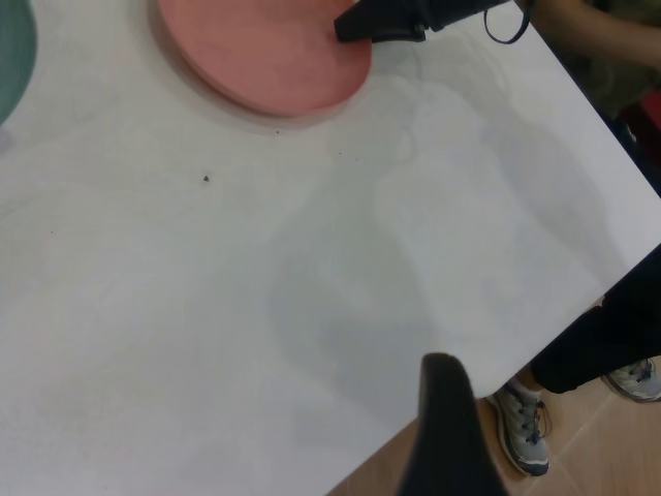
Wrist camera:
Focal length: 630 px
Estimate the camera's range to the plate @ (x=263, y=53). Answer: Roughly 56.3 cm.
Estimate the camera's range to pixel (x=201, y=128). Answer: Roughly 50.2 cm.
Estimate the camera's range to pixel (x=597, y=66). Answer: Roughly 96.2 cm.
